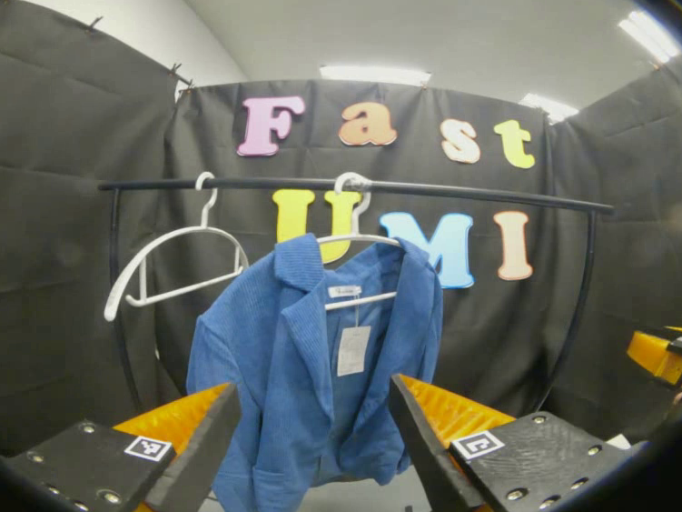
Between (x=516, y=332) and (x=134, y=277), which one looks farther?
(x=516, y=332)

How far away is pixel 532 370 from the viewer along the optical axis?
1100 mm

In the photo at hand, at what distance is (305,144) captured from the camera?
3.755ft

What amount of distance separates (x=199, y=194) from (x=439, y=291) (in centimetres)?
100.4

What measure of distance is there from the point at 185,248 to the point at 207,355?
887 mm

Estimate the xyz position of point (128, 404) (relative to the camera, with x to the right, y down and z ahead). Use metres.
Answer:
(-0.750, 0.650, 0.714)

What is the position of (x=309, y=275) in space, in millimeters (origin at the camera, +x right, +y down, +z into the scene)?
(-35, 24, 318)

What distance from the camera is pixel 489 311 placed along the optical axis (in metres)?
1.070

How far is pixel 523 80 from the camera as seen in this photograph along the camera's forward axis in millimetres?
2126

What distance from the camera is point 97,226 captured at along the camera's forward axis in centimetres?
72.6

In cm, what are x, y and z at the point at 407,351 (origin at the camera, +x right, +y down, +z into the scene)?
(10.4, 16.6, 41.6)

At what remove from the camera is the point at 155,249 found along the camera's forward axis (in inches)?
38.84

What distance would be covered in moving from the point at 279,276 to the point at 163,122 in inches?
49.80

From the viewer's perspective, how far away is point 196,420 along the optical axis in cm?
9.2

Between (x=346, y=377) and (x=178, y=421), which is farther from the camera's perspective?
(x=346, y=377)

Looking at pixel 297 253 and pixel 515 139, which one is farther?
pixel 515 139

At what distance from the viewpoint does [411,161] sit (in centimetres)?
112.4

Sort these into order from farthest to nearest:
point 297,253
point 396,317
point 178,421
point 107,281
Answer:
point 107,281
point 396,317
point 297,253
point 178,421

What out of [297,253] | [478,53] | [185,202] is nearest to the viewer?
[297,253]

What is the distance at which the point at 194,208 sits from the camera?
1.034 m

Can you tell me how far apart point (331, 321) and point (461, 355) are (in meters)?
0.941

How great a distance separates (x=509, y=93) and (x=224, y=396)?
12.616 feet

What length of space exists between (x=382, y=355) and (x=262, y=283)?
230mm
